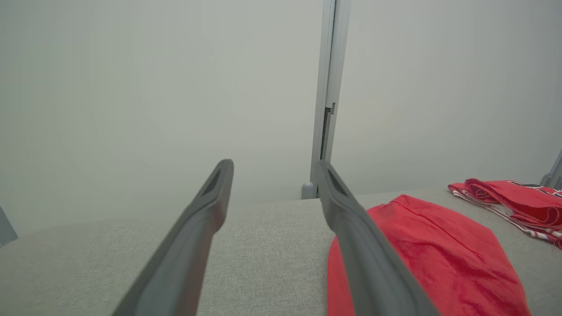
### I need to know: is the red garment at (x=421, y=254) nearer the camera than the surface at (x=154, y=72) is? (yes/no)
yes

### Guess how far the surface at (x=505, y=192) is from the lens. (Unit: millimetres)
373 millimetres, roughly.

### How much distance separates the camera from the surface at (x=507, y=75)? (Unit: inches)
Close to 26.2 inches.

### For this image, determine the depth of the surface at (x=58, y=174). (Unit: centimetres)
Roughly 57.6 centimetres.

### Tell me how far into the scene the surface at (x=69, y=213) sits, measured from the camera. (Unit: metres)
Somewhere near 0.625 metres.

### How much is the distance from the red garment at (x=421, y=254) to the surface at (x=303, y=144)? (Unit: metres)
Around 0.490 metres.

